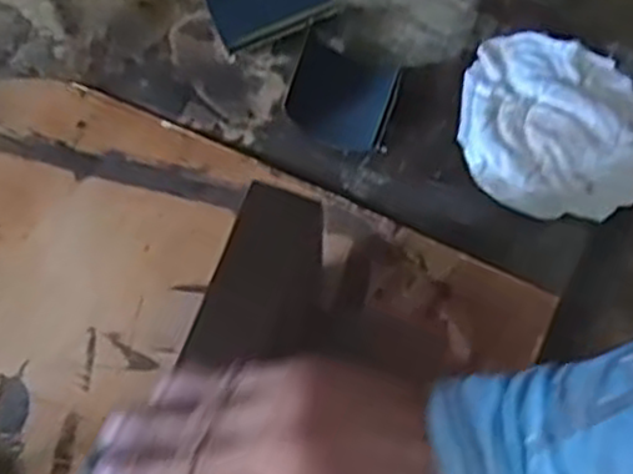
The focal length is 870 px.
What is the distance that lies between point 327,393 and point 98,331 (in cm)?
36.2

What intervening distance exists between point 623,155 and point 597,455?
1.460ft

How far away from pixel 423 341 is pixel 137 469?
1.088ft

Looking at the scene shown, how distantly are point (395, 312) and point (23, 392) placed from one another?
290 mm

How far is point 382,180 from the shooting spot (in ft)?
2.420

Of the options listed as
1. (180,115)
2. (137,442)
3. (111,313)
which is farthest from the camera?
(180,115)

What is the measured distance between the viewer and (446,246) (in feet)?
2.324

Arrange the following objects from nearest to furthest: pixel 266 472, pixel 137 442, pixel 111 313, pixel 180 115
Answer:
pixel 266 472, pixel 137 442, pixel 111 313, pixel 180 115

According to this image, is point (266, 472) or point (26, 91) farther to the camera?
point (26, 91)

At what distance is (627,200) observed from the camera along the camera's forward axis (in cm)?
72.7

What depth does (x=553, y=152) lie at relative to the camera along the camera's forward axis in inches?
28.95

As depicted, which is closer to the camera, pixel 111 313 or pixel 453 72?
pixel 111 313

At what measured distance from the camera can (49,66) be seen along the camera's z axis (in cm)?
78.1

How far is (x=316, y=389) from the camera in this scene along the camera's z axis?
36.6 cm

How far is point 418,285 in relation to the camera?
0.695 meters

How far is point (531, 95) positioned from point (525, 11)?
0.415 ft

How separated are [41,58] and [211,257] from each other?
0.835 feet

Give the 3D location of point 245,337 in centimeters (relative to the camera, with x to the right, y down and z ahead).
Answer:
(-5.3, 7.5, 65.2)

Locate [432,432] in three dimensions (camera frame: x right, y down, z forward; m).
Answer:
(0.049, 0.083, 0.367)

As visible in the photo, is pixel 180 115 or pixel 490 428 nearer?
pixel 490 428

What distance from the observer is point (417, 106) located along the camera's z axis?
763 millimetres

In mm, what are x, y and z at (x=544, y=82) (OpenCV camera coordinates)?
(202, -136, 761)

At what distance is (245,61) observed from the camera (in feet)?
2.547
